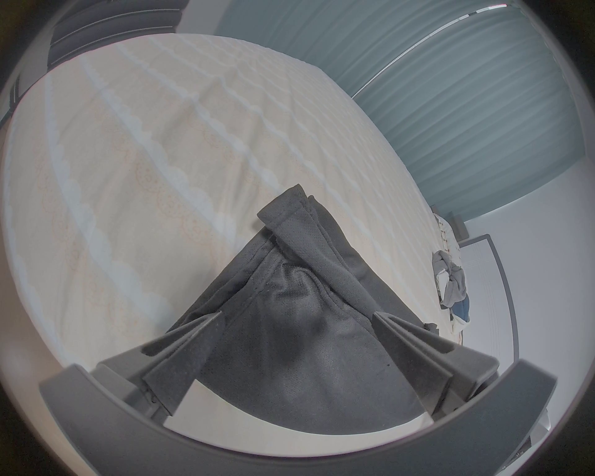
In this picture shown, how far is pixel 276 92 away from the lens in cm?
25.1

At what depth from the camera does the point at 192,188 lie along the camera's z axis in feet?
0.366

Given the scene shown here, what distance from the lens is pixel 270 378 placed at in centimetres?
9.1

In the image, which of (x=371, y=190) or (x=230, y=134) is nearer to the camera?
(x=230, y=134)

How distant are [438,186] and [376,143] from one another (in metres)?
1.200

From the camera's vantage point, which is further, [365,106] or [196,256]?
[365,106]

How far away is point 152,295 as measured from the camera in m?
0.075

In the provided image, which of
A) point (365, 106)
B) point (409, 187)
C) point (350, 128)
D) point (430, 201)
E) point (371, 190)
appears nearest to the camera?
point (371, 190)

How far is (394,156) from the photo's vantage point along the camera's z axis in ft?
2.605

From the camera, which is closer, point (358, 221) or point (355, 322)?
point (355, 322)

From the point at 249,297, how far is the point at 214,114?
0.199 metres

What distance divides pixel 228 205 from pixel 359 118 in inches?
31.75

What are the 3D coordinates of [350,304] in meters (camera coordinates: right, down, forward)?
(0.056, 0.068, 0.152)

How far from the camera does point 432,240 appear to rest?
66.0 cm

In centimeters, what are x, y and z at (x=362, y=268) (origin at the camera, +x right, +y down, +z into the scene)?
(8.1, 3.8, 18.9)

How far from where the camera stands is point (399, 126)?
102.8 cm

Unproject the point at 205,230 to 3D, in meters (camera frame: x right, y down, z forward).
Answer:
(-0.067, -0.005, 0.109)

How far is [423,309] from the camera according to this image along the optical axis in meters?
0.326

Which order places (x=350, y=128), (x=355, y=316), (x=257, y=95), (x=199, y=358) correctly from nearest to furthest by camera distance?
(x=199, y=358), (x=355, y=316), (x=257, y=95), (x=350, y=128)

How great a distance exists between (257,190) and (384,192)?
0.357 metres

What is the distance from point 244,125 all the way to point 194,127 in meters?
0.063

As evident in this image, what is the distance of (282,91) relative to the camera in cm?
26.8

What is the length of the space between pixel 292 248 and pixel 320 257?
0.028 metres
